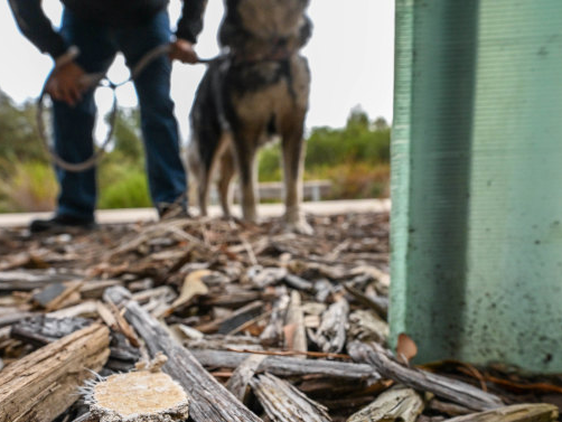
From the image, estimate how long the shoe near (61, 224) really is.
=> About 33 cm
